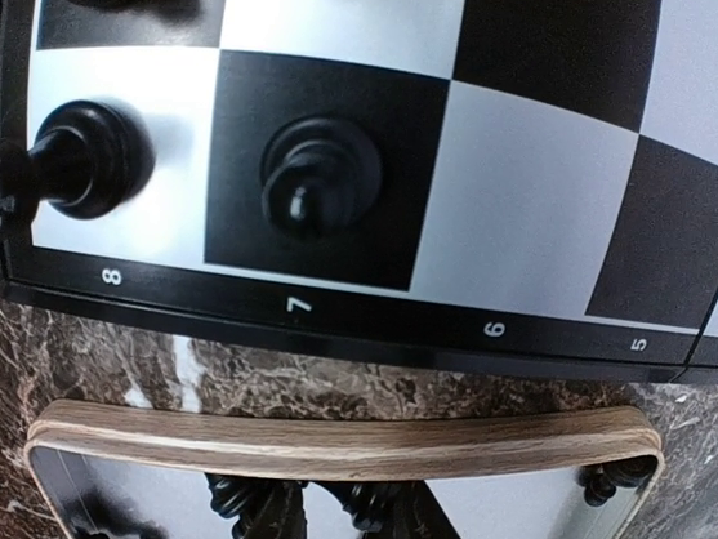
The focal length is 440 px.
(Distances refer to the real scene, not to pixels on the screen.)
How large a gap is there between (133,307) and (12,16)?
54mm

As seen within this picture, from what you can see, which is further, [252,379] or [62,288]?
[252,379]

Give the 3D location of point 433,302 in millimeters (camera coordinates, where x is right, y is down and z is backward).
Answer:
(12, 5, -68)

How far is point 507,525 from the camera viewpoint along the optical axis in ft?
0.378

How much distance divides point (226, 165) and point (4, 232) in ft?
0.104

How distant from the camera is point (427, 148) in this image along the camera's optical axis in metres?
0.059

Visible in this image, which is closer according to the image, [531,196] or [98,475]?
[531,196]

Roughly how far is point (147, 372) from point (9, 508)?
4.56 inches

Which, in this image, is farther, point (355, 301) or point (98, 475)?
point (98, 475)

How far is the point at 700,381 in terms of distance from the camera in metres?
0.078

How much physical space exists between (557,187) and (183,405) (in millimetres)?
90

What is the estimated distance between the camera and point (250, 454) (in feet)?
0.284

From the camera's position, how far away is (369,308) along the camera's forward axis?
68 mm

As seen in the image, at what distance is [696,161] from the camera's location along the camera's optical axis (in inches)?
2.32

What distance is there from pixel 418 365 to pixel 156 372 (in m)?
0.059

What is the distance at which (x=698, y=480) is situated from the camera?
0.116m

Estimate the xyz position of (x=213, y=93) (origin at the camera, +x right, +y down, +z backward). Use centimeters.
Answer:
(-2.0, -2.4, -5.5)

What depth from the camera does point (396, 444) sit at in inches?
3.53

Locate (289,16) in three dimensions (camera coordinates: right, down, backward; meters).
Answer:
(-0.009, -0.033, -0.051)

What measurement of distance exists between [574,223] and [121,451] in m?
0.100

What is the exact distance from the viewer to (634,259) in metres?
0.065
